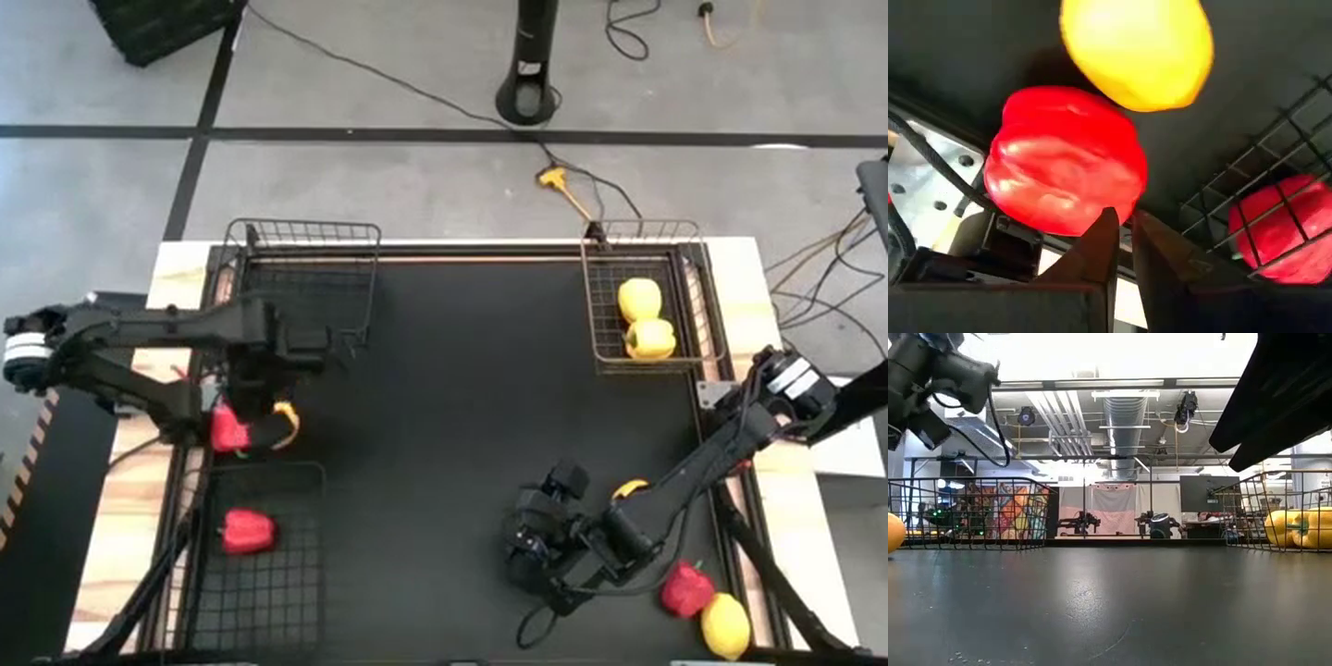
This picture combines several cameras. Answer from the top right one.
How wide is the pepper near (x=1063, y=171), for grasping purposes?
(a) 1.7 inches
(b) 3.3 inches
b
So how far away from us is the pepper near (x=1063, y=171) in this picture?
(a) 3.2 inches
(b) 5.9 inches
b
